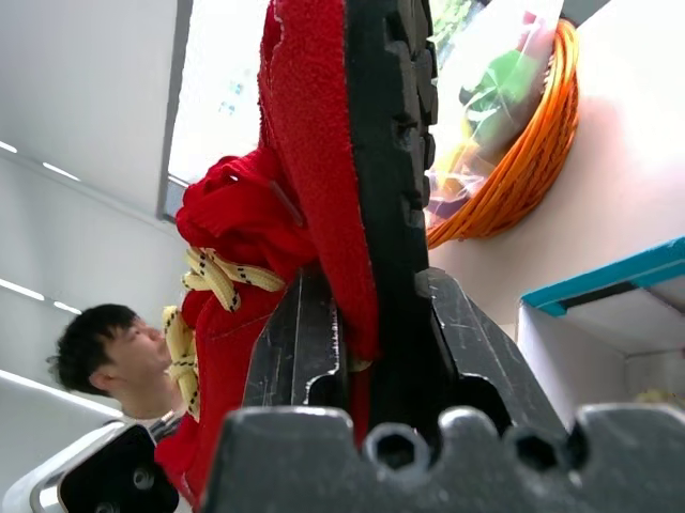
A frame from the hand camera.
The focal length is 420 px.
the camera and the point at (x=200, y=413) less than 10 inches apart?
yes

Which one is more in the foreground, the point at (x=638, y=397) or the person near (x=102, y=354)? Use a full sentence.
Comparing the point at (x=638, y=397) with the person near (x=102, y=354), the nearer to the camera is the point at (x=638, y=397).

does the point at (x=309, y=195) sit further than 6.2 inches away from the lens
no

Please report the distance between the lens and the point at (x=666, y=77). Use a full sentence.
The distance between the lens and the point at (x=666, y=77) is 13.6 inches.

The point at (x=526, y=268): more than 10 inches from the lens or not?
yes

the point at (x=117, y=347) vs the point at (x=633, y=379), which is further away
Use a full sentence.
Between the point at (x=633, y=379) and the point at (x=117, y=347), the one that lies farther from the camera is the point at (x=117, y=347).

Straight-line distance, the point at (x=117, y=347) to the person near (x=102, y=354)? Use a full sentence.
The segment joining the point at (x=117, y=347) and the person near (x=102, y=354) has a length of 1.2 inches.

